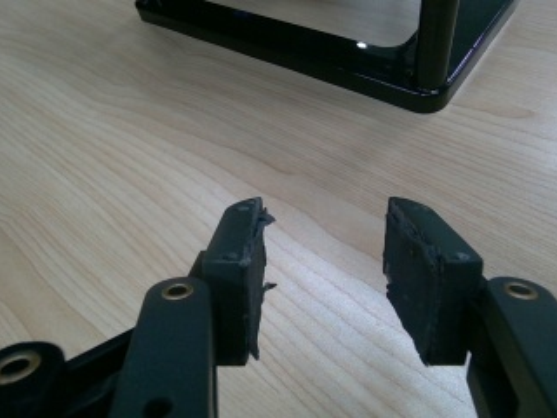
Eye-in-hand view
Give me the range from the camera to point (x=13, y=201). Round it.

24 centimeters, roughly.

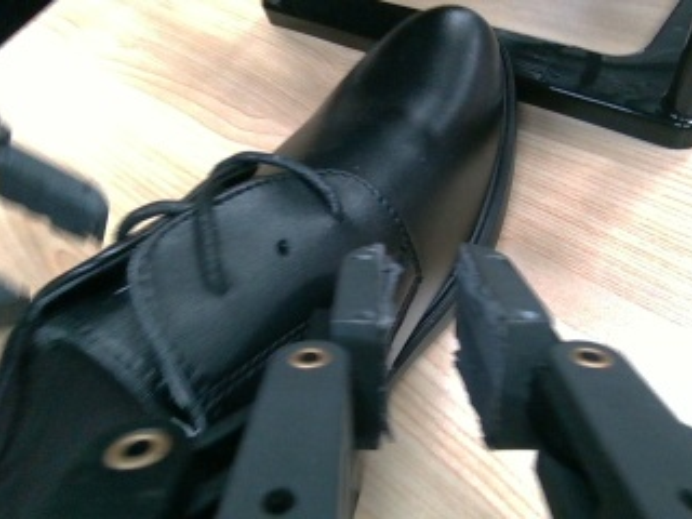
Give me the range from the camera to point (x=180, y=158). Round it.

28 centimeters, roughly.

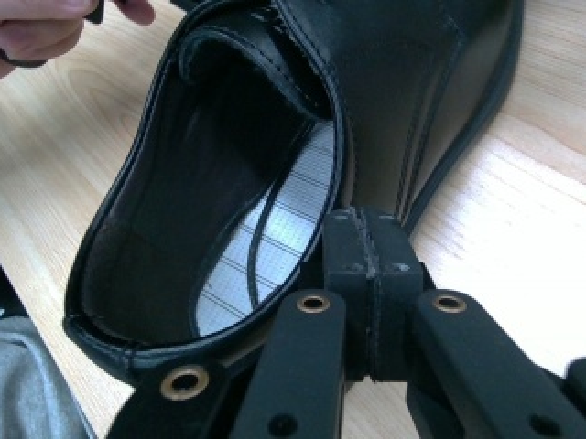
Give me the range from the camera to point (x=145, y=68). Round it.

29 centimeters, roughly.

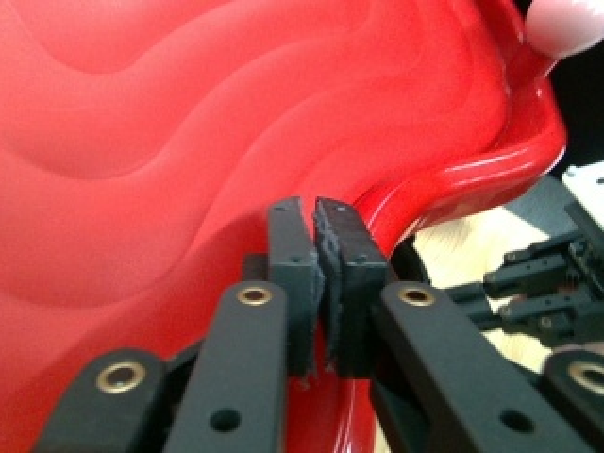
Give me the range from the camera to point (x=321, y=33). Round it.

14 centimeters, roughly.

